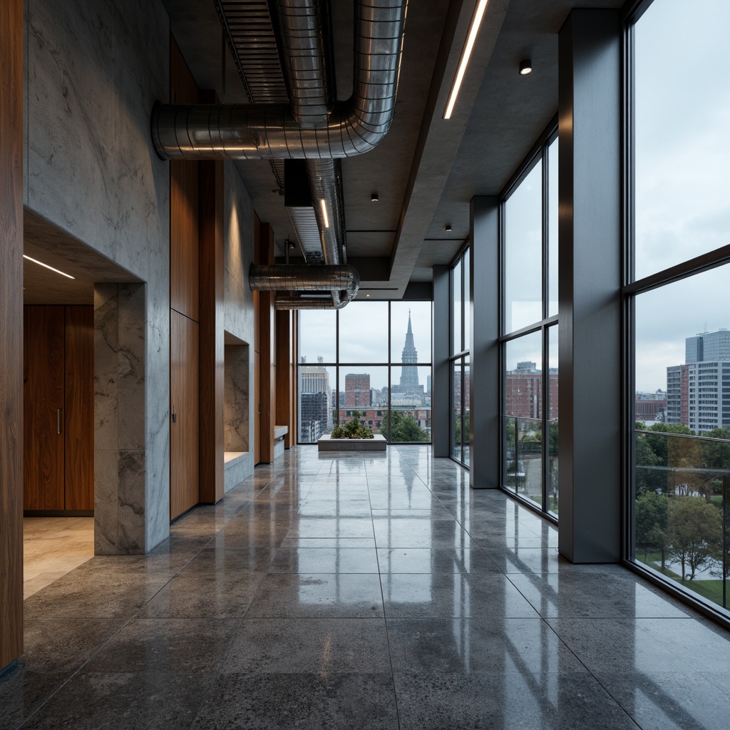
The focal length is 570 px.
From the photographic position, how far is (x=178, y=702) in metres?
2.68

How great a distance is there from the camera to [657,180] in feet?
15.1

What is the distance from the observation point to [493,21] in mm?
4266

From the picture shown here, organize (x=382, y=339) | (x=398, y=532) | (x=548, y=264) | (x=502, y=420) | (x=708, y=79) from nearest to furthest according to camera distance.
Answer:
1. (x=708, y=79)
2. (x=398, y=532)
3. (x=548, y=264)
4. (x=502, y=420)
5. (x=382, y=339)

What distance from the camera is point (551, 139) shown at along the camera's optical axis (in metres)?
7.09

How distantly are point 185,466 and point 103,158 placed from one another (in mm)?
3813

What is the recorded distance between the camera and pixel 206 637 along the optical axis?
3.41 metres

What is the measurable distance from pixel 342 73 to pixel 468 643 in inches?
225

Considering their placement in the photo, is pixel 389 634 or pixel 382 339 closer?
pixel 389 634

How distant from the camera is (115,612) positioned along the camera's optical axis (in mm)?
3824

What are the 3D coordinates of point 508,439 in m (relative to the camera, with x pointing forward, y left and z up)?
(9.06, -2.28, -1.18)

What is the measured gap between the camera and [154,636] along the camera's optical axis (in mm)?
3428

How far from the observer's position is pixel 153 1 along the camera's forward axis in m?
5.24

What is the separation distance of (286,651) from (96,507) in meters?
2.81

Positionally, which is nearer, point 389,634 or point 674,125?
point 389,634

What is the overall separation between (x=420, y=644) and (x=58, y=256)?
3.73m

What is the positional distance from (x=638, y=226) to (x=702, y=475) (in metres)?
2.16

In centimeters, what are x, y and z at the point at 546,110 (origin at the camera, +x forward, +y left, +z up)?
(666, -212, 297)

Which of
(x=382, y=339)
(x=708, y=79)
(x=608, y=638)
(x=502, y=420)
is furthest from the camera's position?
(x=382, y=339)

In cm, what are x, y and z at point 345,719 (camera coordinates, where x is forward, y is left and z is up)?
(254, 9, -158)

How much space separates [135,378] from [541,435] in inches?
196

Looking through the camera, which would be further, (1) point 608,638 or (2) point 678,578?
(2) point 678,578

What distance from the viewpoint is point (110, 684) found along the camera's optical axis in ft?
9.39
